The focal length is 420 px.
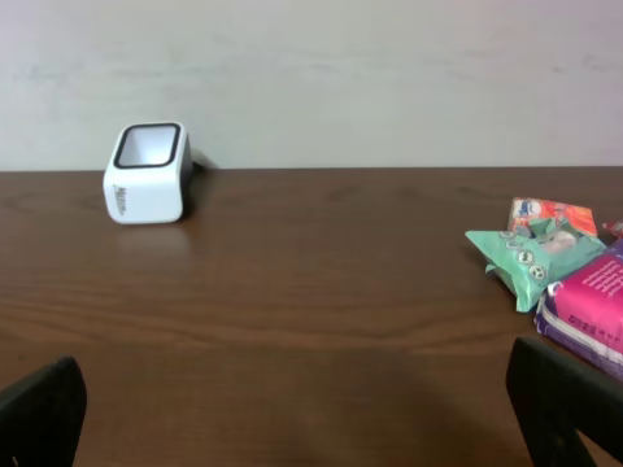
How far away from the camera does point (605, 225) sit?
0.46 metres

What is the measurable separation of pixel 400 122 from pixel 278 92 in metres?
0.17

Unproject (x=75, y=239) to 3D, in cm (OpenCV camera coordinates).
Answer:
(-26.3, 0.7, 45.1)

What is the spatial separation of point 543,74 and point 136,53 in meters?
0.51

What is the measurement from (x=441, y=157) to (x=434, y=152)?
0.53 inches

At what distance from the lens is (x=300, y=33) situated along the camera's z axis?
51.1 centimetres

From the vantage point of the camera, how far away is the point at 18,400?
71 millimetres

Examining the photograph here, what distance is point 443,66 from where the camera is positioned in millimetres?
527

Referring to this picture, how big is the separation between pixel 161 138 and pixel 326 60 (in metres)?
0.23

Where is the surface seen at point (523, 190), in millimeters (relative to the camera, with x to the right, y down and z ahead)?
(262, -54, 537)

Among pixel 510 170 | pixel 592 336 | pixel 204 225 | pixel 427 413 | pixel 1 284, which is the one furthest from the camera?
pixel 510 170

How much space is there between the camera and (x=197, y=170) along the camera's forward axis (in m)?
0.61

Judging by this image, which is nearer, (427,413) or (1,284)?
(427,413)

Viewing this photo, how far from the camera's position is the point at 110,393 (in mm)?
282

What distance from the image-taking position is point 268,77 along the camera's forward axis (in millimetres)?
539

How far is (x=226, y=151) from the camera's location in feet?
1.95

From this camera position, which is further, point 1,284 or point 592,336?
point 1,284

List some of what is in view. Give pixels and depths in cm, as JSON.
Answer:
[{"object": "teal packet", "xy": [527, 253], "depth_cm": 35.6}]
